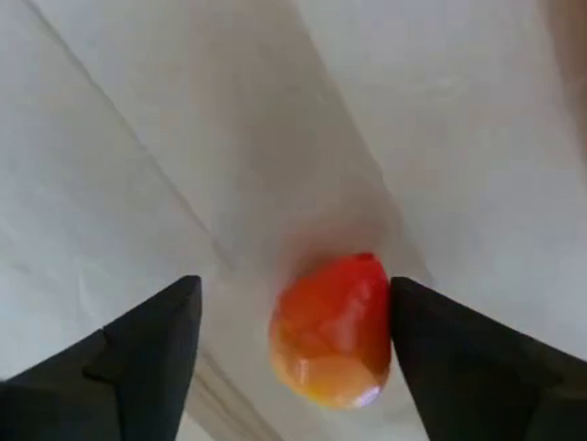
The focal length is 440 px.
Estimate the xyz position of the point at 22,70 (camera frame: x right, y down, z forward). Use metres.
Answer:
(-0.057, -0.031, 0.086)

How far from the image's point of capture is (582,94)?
0.102 m

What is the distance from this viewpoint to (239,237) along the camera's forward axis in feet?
0.356

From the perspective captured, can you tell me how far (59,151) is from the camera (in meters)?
0.094

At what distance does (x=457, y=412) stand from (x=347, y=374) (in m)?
0.027

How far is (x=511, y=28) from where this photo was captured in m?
0.094

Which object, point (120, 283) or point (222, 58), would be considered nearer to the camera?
point (222, 58)

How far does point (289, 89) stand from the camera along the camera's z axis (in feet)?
0.308

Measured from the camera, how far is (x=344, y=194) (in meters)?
0.107

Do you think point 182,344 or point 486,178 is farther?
point 486,178

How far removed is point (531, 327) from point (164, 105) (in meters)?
0.119

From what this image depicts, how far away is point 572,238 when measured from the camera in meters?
0.119

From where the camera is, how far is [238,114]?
9.5 cm

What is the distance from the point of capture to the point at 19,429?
3.5 cm

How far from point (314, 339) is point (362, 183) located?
0.038 meters

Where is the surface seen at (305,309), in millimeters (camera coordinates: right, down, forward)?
(2, 20, 100)

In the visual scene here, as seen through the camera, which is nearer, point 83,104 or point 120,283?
point 83,104

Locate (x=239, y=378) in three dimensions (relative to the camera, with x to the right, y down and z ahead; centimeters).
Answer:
(-1.6, 4.8, 13.0)

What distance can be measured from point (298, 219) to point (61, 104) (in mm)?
60

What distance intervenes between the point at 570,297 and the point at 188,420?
119 mm
